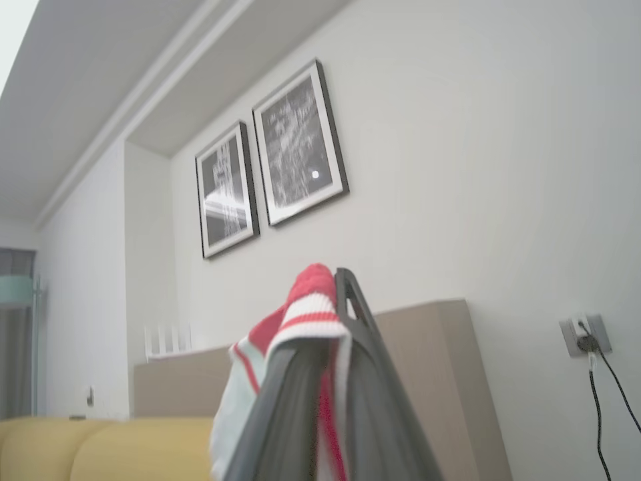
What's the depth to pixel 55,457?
120 centimetres.
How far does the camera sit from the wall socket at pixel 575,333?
75 centimetres.
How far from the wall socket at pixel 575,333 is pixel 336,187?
88 centimetres.
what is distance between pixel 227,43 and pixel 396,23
77 centimetres.
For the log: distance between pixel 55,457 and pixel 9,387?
210 centimetres.
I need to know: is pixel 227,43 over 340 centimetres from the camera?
No.
